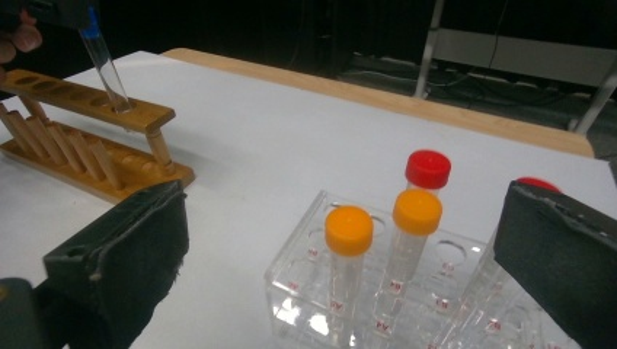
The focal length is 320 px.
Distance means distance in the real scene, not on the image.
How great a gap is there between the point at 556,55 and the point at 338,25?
0.996m

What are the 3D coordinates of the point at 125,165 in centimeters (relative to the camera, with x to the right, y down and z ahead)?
(-19.8, -1.0, 34.3)

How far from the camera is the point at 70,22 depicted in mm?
243

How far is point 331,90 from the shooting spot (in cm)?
55.2

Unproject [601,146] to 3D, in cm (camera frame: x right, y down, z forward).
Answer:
(135.0, -12.8, 144.3)

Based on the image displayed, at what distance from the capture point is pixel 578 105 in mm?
1716

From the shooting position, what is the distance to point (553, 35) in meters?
1.623

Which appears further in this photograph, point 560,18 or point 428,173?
point 560,18

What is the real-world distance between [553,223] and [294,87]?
0.478 m

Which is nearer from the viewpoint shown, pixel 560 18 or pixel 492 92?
pixel 560 18

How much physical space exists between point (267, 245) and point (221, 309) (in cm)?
6.4

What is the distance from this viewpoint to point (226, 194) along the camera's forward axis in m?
0.326

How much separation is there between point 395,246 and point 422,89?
1.729m

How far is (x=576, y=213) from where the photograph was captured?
66 millimetres

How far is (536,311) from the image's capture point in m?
0.156

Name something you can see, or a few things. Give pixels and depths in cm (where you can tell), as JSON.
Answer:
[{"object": "clear plastic rack", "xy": [306, 290]}, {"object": "wooden rack", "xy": [88, 109], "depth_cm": 29.3}, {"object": "tube", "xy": [105, 69], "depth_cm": 27.3}]

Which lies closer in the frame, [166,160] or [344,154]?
[166,160]

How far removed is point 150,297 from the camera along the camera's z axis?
69 millimetres
